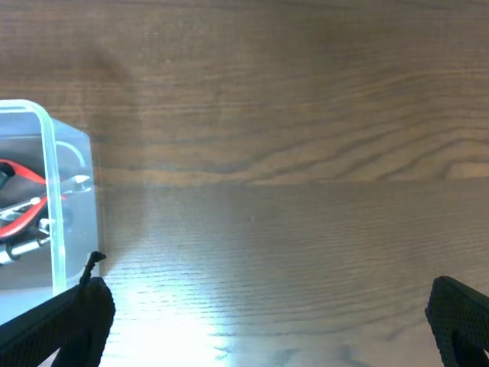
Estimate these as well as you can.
- the black handle at 1,173 along-axis distance ahead of gripper: 219 millimeters.
- the black handle at 1,173 sideways correction: 260 millimeters left.
